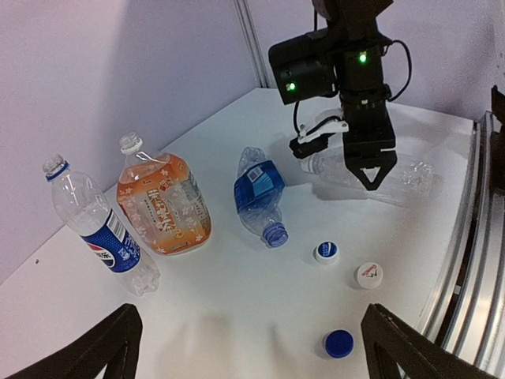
If a photographer sorted just the orange bottle at <160, 199> and the blue cap at <339, 343> into near and far layers, would the orange bottle at <160, 199> go in the background or the foreground?
Answer:
The background.
Turn this picture through a full turn: is the orange bottle at <160, 199> then on the left or right of it?
Answer:
Left.
Quick one: tapping the orange bottle at <160, 199> to move it farther from the white cap at <371, 274>. left or right side, as seen in the image?
Answer:
Right.
Would a camera move just long enough to touch the blue cap at <339, 343> be too short to touch the orange bottle at <160, 199>?
Answer:
Yes.
